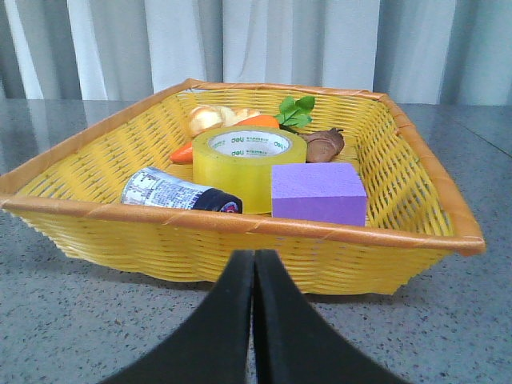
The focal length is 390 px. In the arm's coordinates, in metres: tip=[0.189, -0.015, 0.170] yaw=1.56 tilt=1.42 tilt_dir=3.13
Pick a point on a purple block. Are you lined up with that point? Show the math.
Purple block: pixel (318, 194)
Going straight down, the gripper lands: below the picture
Offset right in the picture ≈ 0.041 m
Offset up in the picture ≈ 0.135 m
Picture right, in the arm's axes = (cos(yaw), sin(yaw)) = (cos(1.56), sin(1.56)) = (0.011, 1.000)
Picture up, in the arm's axes = (-sin(yaw), cos(yaw)) = (-1.000, 0.011)
Move = offset right · picture right + offset up · picture up = 0.041 · (0.011, 1.000) + 0.135 · (-1.000, 0.011) = (-0.135, 0.042) m
Target = tip + move = (0.189, -0.015) + (-0.135, 0.042) = (0.054, 0.027) m
Length of the move = √((-0.135)² + 0.042²) = 0.141 m
Lined up (within 0.02 m)? 0.141 ≥ 0.02, so no
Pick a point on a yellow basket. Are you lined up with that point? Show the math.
Yellow basket: pixel (384, 155)
Going straight down, the gripper lands: below the picture
Offset right in the picture ≈ 0.131 m
Offset up in the picture ≈ 0.278 m
Picture right, in the arm's axes = (cos(yaw), sin(yaw)) = (cos(1.56), sin(1.56)) = (0.011, 1.000)
Picture up, in the arm's axes = (-sin(yaw), cos(yaw)) = (-1.000, 0.011)
Move = offset right · picture right + offset up · picture up = 0.131 · (0.011, 1.000) + 0.278 · (-1.000, 0.011) = (-0.277, 0.134) m
Target = tip + move = (0.189, -0.015) + (-0.277, 0.134) = (-0.088, 0.119) m
Length of the move = √((-0.277)² + 0.134²) = 0.308 m
Lined up (within 0.02 m)? 0.308 ≥ 0.02, so no
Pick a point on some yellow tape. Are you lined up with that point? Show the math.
Yellow tape: pixel (249, 166)
Going straight down, the gripper lands: below the picture
Offset right in the picture ≈ -0.006 m
Offset up in the picture ≈ 0.207 m
Picture right, in the arm's axes = (cos(yaw), sin(yaw)) = (cos(1.56), sin(1.56)) = (0.011, 1.000)
Picture up, in the arm's axes = (-sin(yaw), cos(yaw)) = (-1.000, 0.011)
Move = offset right · picture right + offset up · picture up = -0.006 · (0.011, 1.000) + 0.207 · (-1.000, 0.011) = (-0.207, -0.004) m
Target = tip + move = (0.189, -0.015) + (-0.207, -0.004) = (-0.018, -0.019) m
Length of the move = √((-0.207)² + (-0.004)²) = 0.207 m
Lined up (within 0.02 m)? 0.207 ≥ 0.02, so no
